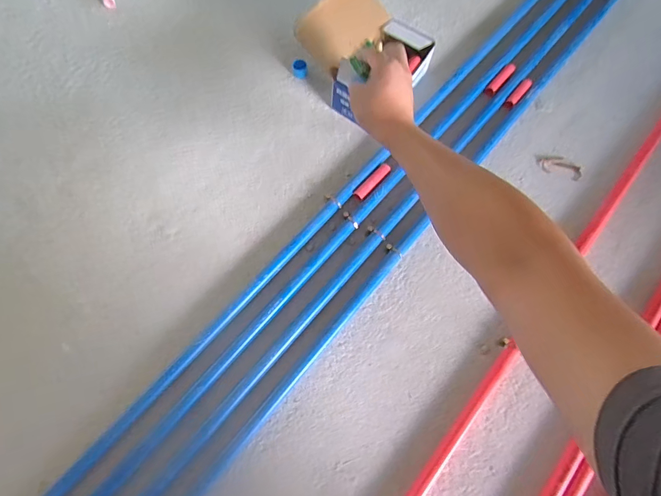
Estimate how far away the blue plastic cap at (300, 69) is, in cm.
72.3
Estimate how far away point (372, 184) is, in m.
0.634
